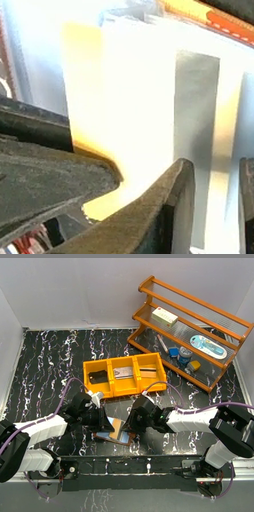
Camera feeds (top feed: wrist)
What's the camera's distance to the grey strip at (194, 105)? Roughly is fine.
=> 147 millimeters.
What's the camera's distance to point (82, 184)? Roughly is fine.
=> 173 millimeters.
What's the camera's distance to point (163, 70)? Roughly is fine.
=> 145 millimeters.
What's the camera's distance to point (248, 181)? Roughly is fine.
=> 119 millimeters.
What's the camera's distance to point (13, 57)? Roughly is fine.
=> 207 millimeters.
What's the camera's distance to point (229, 168)? Roughly is fine.
=> 155 millimeters.
Give me the range from the camera to point (134, 133). Roughly is fine.
=> 163 millimeters.
Find the depth of point (54, 129). Roughly is fine.
=> 175 millimeters.
